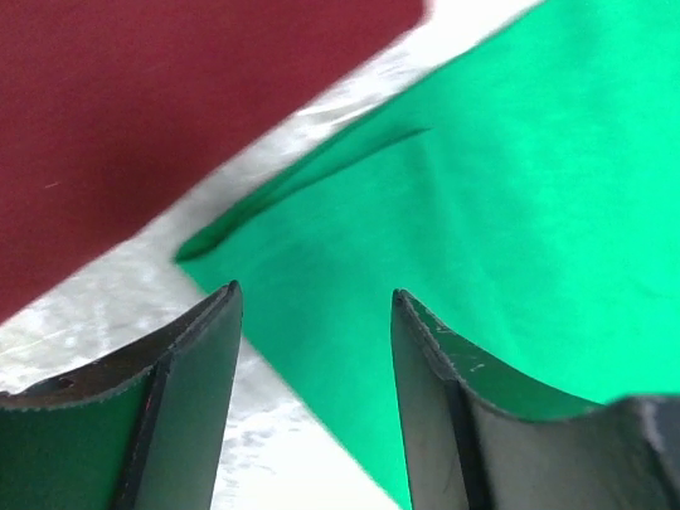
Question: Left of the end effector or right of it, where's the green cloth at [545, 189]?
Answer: Right.

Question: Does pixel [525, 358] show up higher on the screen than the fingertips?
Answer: No.

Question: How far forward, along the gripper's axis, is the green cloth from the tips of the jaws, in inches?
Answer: 4 in.

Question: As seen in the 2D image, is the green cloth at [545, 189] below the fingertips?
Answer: No.

